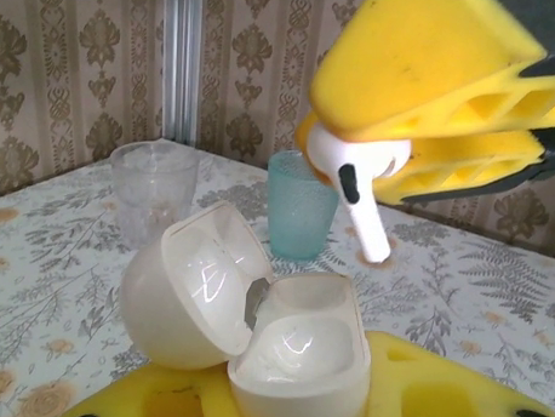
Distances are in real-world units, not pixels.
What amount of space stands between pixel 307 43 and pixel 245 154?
21.0cm

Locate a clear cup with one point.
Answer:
(152, 189)

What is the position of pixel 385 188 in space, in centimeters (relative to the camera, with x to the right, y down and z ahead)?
(2.6, -0.5, 11.1)

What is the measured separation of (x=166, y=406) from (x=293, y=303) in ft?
0.084

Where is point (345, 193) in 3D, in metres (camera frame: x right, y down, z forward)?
(0.013, -0.003, 0.092)

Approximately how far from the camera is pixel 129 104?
0.700 m

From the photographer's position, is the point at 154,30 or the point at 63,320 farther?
the point at 154,30

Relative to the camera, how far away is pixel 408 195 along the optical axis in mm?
120

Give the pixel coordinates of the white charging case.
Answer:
(297, 381)

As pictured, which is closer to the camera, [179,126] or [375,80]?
[375,80]

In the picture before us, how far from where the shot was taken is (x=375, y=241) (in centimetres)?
9.6

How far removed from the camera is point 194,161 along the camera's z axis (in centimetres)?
48.3

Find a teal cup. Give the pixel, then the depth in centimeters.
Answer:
[303, 204], 44.8 centimeters

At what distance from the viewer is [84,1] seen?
0.576 meters

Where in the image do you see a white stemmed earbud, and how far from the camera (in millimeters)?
(358, 187), 90 millimeters

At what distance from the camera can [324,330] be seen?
0.239 ft

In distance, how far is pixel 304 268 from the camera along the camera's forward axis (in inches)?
18.88

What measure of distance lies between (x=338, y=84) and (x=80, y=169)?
1.986 feet

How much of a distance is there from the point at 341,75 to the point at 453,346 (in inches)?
14.53

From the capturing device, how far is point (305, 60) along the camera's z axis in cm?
66.5

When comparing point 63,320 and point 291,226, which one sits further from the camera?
point 291,226
